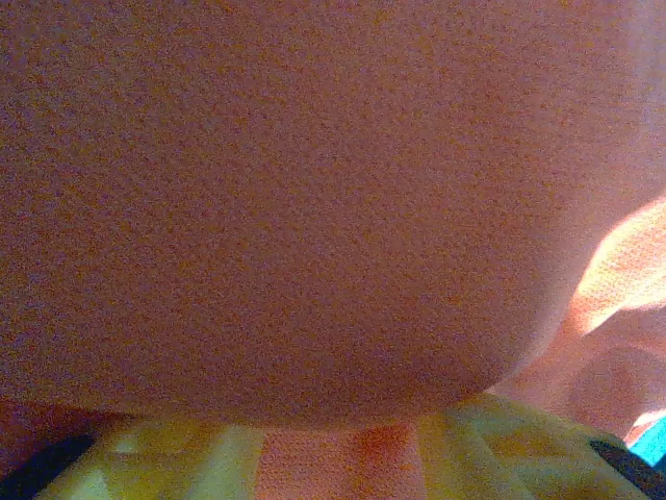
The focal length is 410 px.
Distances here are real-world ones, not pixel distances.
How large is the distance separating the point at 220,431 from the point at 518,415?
0.052 metres

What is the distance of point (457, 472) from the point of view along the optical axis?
0.064 meters

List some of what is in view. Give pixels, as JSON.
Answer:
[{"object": "bright orange thin-cloth t-shirt", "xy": [313, 208]}]

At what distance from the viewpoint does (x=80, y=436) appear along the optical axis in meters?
0.064

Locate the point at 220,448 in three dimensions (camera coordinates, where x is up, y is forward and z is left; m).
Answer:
(-0.031, 0.063, 0.018)

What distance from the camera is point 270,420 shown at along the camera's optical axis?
0.241 ft

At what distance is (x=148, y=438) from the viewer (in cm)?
6.9

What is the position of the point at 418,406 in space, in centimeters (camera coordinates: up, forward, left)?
(-3.1, 8.1, -1.7)

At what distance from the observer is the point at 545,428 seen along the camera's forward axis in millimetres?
67

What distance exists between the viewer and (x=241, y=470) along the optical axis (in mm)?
75

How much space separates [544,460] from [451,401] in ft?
0.063

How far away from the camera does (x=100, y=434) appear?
65 mm

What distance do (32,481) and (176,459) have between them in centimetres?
1.8

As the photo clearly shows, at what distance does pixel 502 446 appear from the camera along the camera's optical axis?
0.070m
